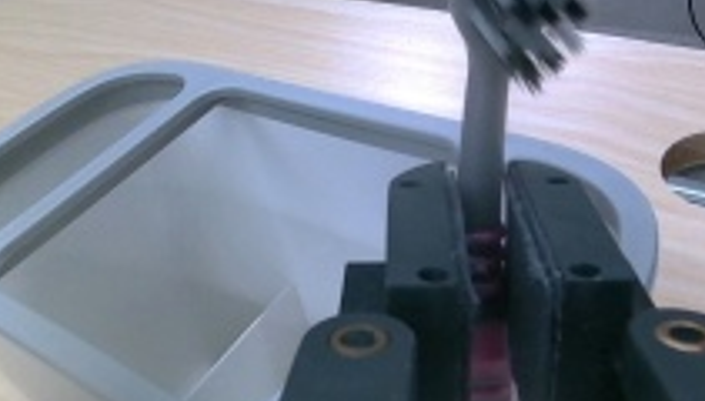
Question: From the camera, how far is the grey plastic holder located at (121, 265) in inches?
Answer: 7.7 inches

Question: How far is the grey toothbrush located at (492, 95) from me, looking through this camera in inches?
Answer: 3.8 inches

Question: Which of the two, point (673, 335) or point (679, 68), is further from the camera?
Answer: point (679, 68)

